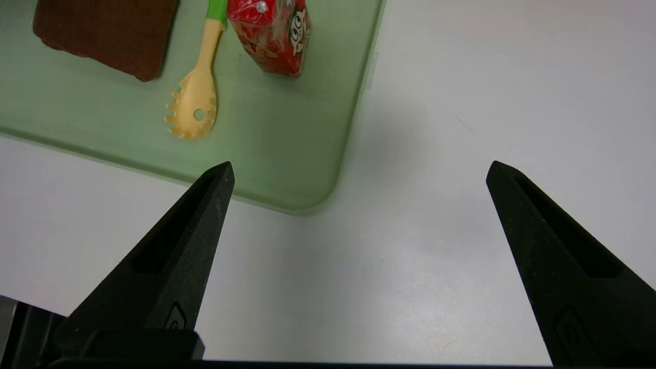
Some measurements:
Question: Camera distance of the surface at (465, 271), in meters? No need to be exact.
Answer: 0.25 m

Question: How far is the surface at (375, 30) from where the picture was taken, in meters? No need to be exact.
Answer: 0.26 m

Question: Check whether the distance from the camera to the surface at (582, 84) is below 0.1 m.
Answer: No

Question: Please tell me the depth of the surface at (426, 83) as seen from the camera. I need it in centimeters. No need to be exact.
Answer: 26 cm

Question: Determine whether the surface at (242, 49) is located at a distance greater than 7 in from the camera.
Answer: Yes

